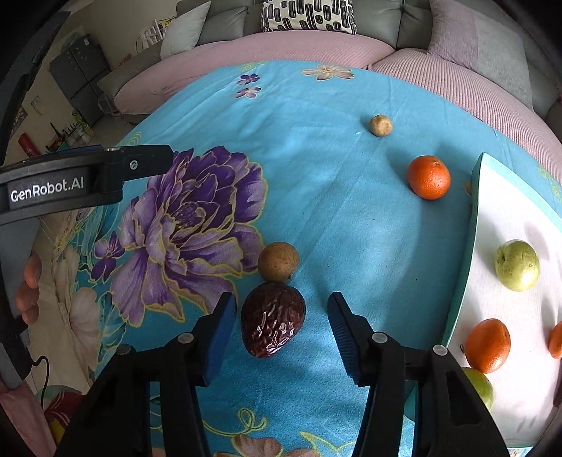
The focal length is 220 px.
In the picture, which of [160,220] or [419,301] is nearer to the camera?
[419,301]

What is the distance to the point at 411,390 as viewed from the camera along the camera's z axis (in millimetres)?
90

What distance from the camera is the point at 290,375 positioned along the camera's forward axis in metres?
0.110

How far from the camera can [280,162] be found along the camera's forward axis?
0.187 meters

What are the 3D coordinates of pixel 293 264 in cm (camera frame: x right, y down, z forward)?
(0.8, 1.4, 12.7)

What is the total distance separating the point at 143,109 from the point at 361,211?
4.069 feet

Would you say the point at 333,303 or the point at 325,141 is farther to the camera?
the point at 325,141

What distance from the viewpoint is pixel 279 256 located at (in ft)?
0.412

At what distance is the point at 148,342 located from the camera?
0.129 m

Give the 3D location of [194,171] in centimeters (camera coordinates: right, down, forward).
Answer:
(-8.7, -7.2, 20.0)

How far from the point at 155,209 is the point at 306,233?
15.1 cm

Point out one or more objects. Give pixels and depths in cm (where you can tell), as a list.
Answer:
- orange [429, 178]: 13.0 cm
- dark wrinkled date [272, 320]: 10.4 cm
- green fruit [517, 265]
- small brown round fruit [278, 262]: 12.4 cm
- blue flowered cloth [334, 218]: 15.2 cm
- smaller tan fruit [380, 126]: 17.6 cm

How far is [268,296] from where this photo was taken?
11.0 centimetres

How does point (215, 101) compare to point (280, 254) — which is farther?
point (215, 101)

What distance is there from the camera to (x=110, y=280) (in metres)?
0.163

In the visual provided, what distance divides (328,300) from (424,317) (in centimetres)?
6.7

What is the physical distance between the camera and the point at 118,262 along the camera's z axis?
0.564ft

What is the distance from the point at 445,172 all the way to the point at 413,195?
1.40 inches
